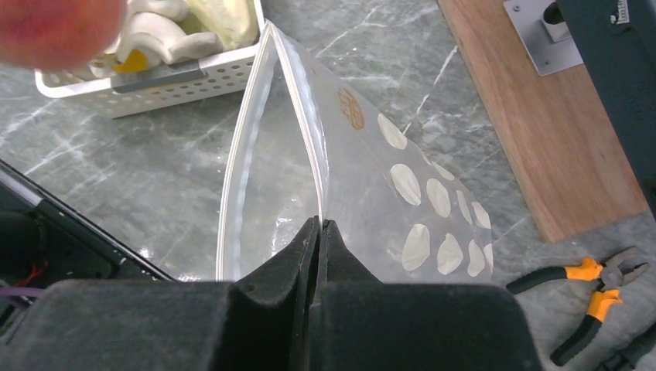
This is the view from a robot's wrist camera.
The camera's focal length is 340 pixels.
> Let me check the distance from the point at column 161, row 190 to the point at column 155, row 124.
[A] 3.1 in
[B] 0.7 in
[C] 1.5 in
A
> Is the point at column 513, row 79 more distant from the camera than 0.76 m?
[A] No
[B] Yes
A
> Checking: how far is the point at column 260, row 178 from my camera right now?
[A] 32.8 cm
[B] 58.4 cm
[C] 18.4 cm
C
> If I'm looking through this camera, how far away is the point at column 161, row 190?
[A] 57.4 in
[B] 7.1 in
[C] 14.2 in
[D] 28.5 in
C
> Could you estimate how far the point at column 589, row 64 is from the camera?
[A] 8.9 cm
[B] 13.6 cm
B
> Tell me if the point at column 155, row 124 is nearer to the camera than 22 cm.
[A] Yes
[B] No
B
